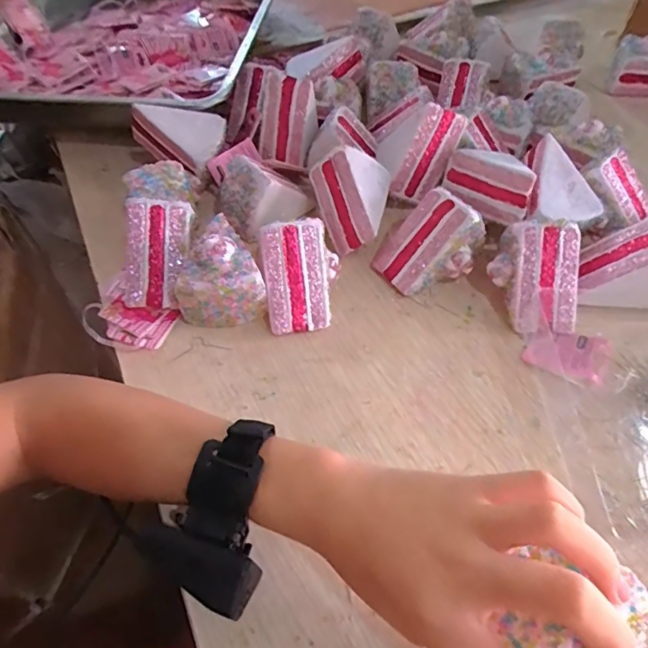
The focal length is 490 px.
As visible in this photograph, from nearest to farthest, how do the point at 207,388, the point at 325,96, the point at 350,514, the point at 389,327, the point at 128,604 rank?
the point at 350,514 → the point at 207,388 → the point at 389,327 → the point at 325,96 → the point at 128,604

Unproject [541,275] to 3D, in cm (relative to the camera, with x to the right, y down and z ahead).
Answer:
(17.1, -3.8, 38.1)

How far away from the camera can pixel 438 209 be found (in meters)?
0.404

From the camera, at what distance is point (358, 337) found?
0.391 metres

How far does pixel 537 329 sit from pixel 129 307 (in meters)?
0.326

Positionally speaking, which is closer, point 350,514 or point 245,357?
point 350,514

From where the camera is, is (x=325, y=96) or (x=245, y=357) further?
(x=325, y=96)

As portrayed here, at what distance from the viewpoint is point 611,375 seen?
0.360m

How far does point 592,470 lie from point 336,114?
37.6cm

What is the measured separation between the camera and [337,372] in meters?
0.374

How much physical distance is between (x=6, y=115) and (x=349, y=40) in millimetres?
402

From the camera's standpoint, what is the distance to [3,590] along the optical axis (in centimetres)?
46.5

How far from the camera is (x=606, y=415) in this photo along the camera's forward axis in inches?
13.50

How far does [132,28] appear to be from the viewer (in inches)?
29.24

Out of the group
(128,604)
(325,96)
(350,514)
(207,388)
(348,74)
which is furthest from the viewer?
(128,604)

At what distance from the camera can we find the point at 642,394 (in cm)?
35.1

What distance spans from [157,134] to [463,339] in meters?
0.366

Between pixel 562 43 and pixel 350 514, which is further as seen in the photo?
pixel 562 43

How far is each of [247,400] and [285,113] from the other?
0.304 metres

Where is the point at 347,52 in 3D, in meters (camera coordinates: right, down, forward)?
(0.027, -0.316, 0.565)

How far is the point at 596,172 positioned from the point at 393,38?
1.243 ft

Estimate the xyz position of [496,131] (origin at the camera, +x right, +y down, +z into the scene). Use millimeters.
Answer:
(173, -194, 488)

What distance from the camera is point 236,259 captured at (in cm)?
37.0
